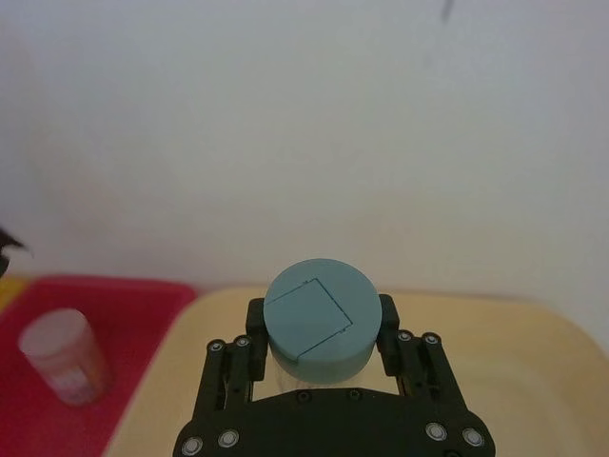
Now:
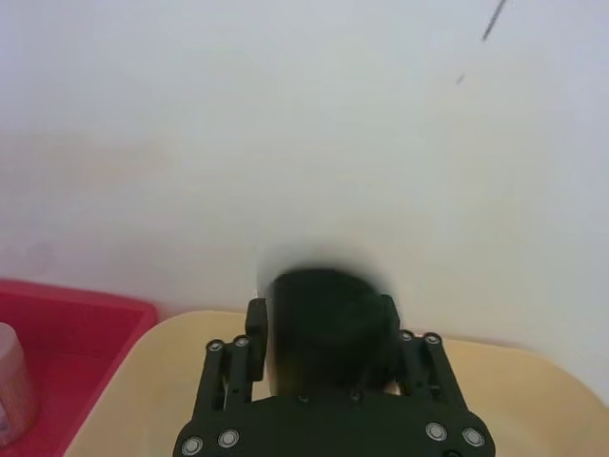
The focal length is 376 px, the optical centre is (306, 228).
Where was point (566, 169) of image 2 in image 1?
[544, 132]
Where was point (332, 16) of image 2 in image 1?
[301, 22]
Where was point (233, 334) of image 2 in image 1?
hidden
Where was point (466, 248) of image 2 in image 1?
[458, 213]
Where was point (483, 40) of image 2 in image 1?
[444, 21]
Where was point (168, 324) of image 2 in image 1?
[202, 301]
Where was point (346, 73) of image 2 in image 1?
[322, 70]
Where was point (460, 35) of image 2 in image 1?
[420, 22]
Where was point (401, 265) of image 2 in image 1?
[400, 234]
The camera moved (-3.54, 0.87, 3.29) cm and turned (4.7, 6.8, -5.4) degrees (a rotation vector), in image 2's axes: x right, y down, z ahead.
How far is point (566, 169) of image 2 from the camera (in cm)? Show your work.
Match in image 1: (544, 132)
Lens distortion: small
With the camera's turn undone = (544, 132) rotated by (-4.7, -6.8, 5.4) degrees = (489, 188)
Shift in x = 489 - 566 = -77 px
Pixels from centre = 489 - 306 = 183 px
Depth = (focal length * move right - pixels from centre * move ahead) / shift = (376 * (-3.54) - 183 * 3.29) / (-77) = (-1331.04 - 602.07) / (-77) = -1933.11 / (-77) = 25.1 cm
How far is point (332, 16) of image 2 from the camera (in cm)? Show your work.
Match in image 1: (301, 22)
Lens distortion: small
With the camera's turn undone = (301, 22) rotated by (-4.7, -6.8, 5.4) degrees = (275, 58)
Shift in x = 275 - 332 = -57 px
Pixels from centre = 275 - 306 = -31 px
Depth = (focal length * move right - pixels from centre * move ahead) / shift = (376 * (-3.54) - (-31) * 3.29) / (-57) = (-1331.04 - (-101.99)) / (-57) = -1229.05 / (-57) = 21.6 cm
